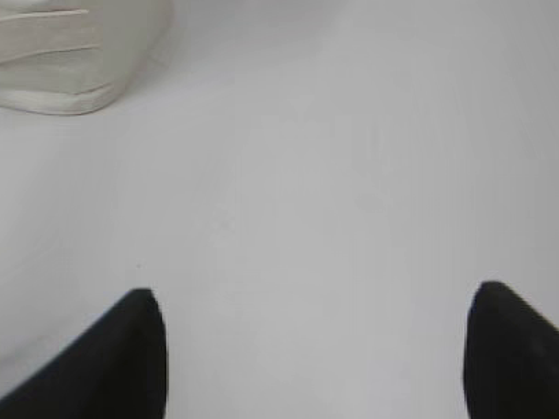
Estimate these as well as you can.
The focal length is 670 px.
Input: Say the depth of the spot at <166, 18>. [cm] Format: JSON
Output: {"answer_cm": 48.5}
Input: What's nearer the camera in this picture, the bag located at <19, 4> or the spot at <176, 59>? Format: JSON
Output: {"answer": "bag located at <19, 4>"}
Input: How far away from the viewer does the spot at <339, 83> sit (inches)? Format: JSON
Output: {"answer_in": 17.6}
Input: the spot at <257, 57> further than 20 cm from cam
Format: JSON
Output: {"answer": true}
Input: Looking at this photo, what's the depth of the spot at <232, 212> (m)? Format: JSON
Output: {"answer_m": 0.388}
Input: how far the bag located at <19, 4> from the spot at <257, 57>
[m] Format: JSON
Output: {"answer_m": 0.157}
